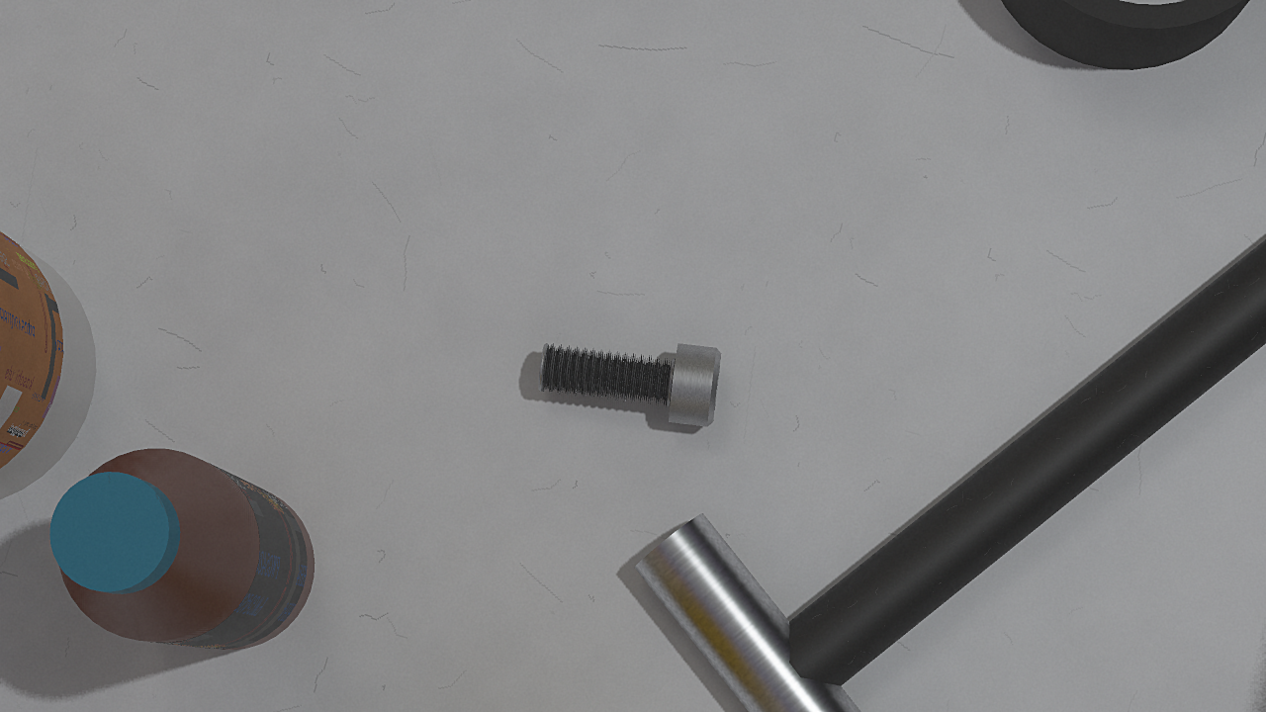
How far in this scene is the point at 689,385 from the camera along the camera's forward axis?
736 millimetres

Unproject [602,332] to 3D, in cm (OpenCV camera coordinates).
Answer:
(-1.0, -0.7, 76.4)

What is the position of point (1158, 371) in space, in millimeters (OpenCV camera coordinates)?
(160, 5, 732)

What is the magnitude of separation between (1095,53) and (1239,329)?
3.90 inches

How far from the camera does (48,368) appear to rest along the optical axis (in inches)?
28.09

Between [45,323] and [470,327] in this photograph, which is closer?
[45,323]

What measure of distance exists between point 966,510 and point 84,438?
0.914 feet

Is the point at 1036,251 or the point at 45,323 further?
the point at 1036,251

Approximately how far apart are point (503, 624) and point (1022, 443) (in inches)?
6.70

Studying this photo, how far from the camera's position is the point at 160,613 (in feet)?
2.069

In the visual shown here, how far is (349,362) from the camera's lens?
76.5 centimetres

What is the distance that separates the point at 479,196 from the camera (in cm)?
77.2

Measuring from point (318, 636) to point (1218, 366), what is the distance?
0.291 metres

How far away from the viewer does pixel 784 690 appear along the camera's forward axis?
0.721 meters

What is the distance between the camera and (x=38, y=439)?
2.398 feet

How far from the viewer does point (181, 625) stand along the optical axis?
0.639m

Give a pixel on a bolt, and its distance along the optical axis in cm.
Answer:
[641, 379], 74.4 cm
